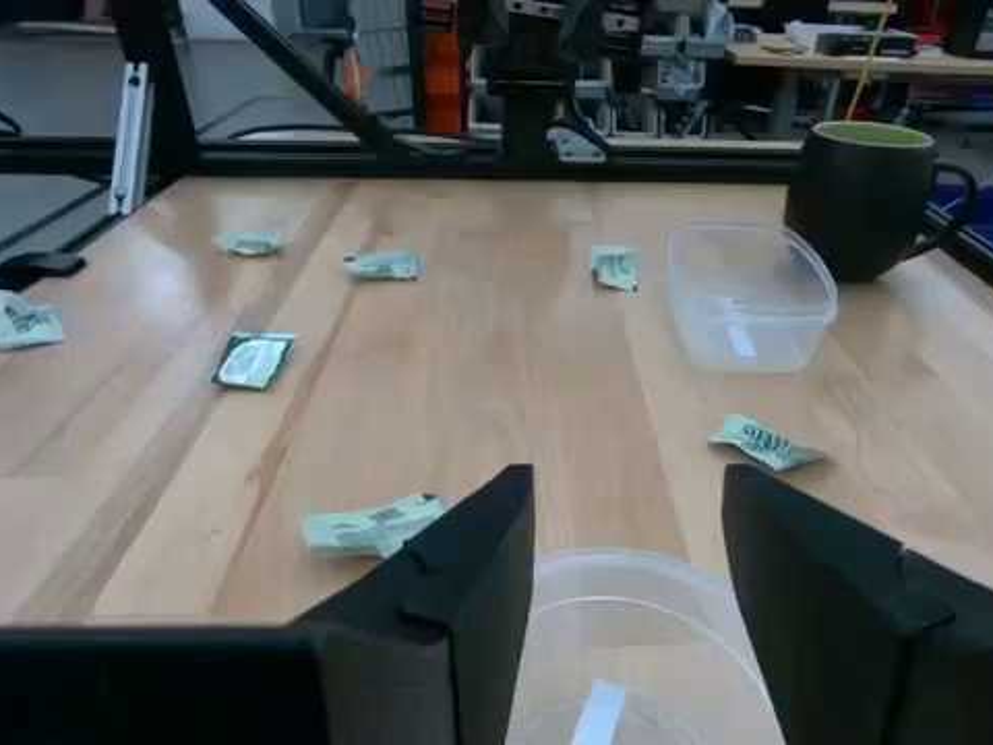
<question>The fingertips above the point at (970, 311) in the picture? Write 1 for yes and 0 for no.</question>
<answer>0.</answer>
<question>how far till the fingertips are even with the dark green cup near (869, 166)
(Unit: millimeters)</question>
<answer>Something like 387mm.</answer>
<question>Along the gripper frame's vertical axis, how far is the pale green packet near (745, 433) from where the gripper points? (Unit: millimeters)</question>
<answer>Go 96mm down.</answer>
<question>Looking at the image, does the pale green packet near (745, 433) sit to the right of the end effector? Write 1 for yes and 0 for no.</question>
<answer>1</answer>
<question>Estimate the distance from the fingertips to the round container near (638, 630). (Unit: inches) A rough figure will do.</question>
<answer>Looks like 6in.</answer>
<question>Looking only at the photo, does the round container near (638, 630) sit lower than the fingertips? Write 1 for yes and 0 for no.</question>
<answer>1.</answer>
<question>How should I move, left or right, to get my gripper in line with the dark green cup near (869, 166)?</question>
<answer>Right.</answer>
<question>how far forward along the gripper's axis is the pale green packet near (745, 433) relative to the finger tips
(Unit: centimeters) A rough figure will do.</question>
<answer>Approx. 22cm.</answer>
